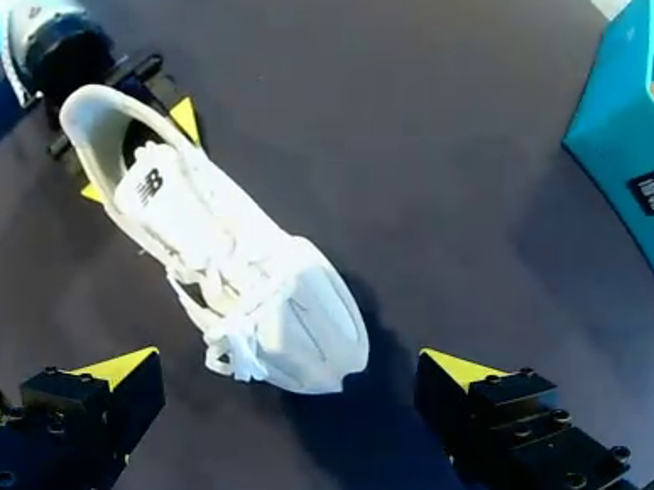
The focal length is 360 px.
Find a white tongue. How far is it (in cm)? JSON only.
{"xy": [156, 195], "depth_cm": 20.5}
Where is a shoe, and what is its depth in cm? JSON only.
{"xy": [276, 316], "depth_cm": 21.9}
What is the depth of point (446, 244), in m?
0.295
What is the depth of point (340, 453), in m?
0.273
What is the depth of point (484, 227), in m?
0.295
